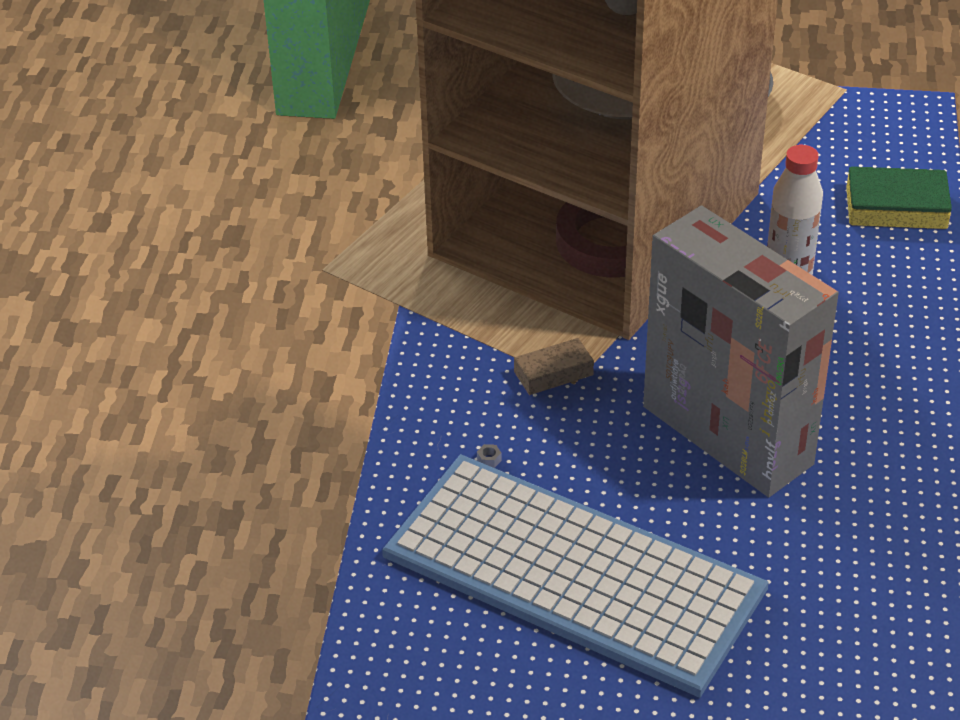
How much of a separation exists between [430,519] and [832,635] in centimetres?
35.4

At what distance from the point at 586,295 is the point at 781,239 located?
0.642 ft

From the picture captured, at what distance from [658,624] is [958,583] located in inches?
10.36

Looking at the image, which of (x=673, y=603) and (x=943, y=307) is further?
(x=943, y=307)

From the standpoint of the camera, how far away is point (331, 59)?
3641 mm

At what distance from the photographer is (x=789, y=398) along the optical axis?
65.41 inches

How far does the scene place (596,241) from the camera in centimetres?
198.3

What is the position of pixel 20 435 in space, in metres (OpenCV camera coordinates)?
(-0.730, 0.120, 3.129)

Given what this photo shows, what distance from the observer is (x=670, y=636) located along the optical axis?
1603 mm

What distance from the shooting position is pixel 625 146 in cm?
187.0

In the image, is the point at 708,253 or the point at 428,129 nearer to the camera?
the point at 708,253

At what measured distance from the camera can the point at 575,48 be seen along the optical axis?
1749mm

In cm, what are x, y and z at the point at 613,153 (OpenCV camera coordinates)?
(12.6, -19.5, 186.3)

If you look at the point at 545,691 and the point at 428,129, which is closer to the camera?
the point at 545,691

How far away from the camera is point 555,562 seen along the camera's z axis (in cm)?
166.3

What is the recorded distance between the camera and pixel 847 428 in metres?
1.796

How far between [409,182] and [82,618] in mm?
1104
